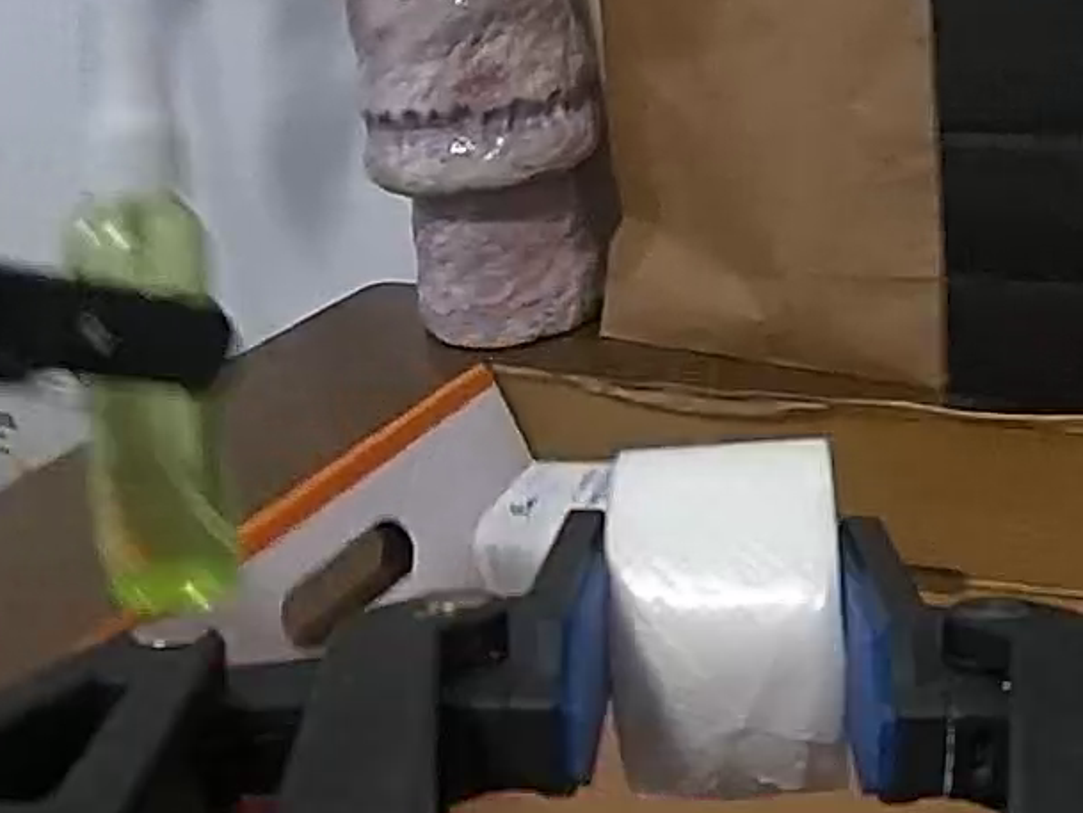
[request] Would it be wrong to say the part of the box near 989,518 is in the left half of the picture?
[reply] Yes.
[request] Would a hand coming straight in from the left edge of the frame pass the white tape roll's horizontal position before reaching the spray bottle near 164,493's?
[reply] No.
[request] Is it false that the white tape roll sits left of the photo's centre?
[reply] Yes.
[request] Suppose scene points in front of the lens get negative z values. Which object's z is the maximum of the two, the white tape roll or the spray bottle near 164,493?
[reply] The white tape roll.
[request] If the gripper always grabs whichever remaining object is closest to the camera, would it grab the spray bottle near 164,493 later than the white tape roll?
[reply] Yes.
